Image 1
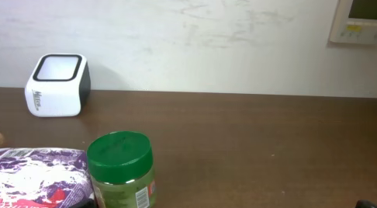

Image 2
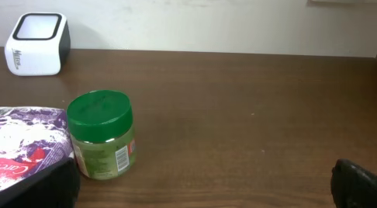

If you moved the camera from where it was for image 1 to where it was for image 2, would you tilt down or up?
Down
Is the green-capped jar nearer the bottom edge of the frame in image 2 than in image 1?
No
